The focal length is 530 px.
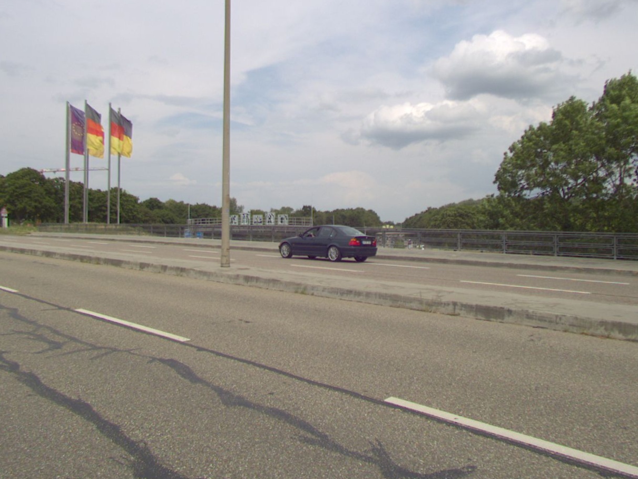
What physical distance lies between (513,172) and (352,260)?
10.9 m

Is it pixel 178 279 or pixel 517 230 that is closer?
pixel 178 279

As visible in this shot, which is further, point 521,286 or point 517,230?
point 517,230

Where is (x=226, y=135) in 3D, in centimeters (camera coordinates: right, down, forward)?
(-222, -243, 1241)

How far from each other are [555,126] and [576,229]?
542 centimetres

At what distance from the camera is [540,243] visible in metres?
25.4

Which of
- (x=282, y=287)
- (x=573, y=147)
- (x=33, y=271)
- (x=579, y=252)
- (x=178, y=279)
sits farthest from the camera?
(x=579, y=252)

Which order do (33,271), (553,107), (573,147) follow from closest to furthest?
(33,271)
(573,147)
(553,107)

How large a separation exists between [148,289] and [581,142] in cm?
1814

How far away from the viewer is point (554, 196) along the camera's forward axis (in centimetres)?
2380

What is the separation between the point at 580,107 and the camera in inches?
879

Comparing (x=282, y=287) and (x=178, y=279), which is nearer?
(x=282, y=287)

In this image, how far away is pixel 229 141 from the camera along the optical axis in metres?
12.4

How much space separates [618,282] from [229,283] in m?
10.6

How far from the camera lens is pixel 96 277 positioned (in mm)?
13325

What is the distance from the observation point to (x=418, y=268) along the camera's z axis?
18555mm

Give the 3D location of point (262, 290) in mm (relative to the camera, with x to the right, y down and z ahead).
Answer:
(-1131, 978, 10494)

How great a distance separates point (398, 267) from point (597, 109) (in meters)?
13.4

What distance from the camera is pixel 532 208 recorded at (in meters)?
27.4

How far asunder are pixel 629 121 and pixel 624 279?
800cm

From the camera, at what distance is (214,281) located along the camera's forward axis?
11602mm

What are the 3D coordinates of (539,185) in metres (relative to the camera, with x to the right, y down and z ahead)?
(10.21, -2.44, 24.62)

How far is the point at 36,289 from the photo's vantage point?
1088cm
